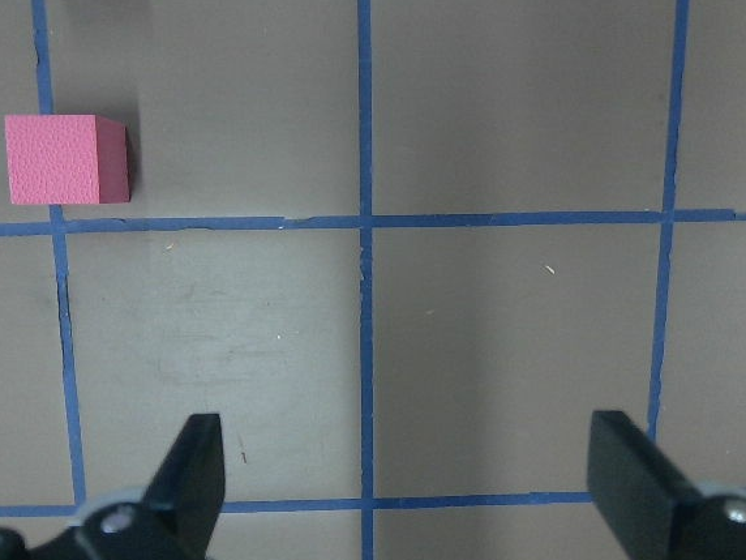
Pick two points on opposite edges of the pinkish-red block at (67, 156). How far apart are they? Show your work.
True size ≈ 5.8 cm
Edge pixels: (67, 115), (67, 202)
Size in pixels = 202 − 115 = 87 px
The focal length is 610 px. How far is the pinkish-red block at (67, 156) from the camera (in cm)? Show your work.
Depth = focal length × true size / size in pixels = 610 × 5.8 / 87 = 40.7 cm
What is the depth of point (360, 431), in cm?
50.7
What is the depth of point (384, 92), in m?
0.46
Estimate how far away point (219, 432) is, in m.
0.14
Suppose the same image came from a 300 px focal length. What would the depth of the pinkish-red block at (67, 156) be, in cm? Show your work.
Depth = focal length × true size / size in pixels = 300 × 5.8 / 87 = 20.0 cm
